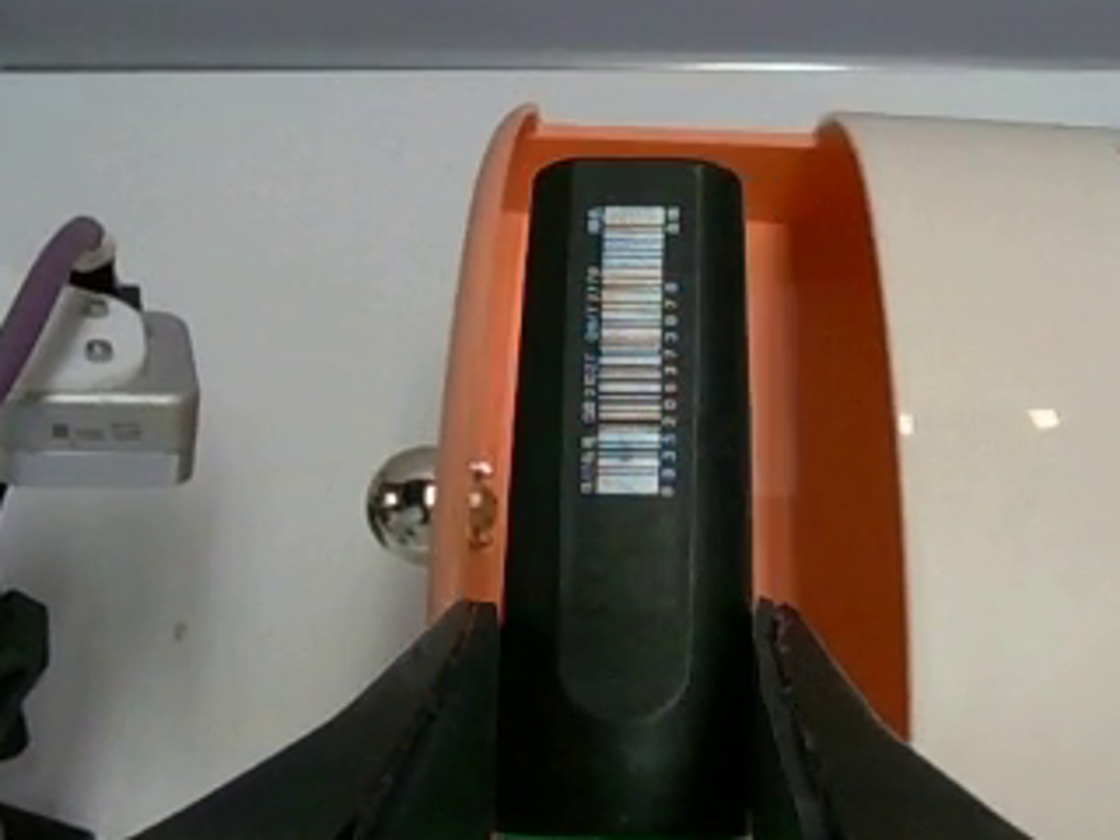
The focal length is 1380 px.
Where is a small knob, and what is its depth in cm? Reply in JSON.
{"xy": [404, 502], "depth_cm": 25.6}
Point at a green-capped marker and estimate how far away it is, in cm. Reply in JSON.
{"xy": [621, 495], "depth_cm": 14.2}
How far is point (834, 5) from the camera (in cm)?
61.9
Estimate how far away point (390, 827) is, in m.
0.086
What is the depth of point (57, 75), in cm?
57.6
